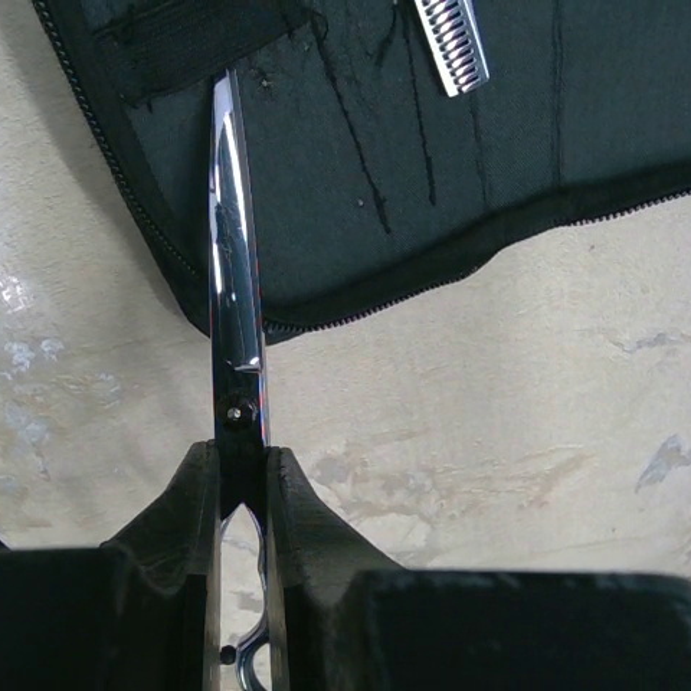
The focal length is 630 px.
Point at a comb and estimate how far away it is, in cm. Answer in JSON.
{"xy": [454, 46], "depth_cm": 13.8}
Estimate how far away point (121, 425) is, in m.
0.181
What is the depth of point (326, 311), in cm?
16.2
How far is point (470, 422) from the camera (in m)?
0.225
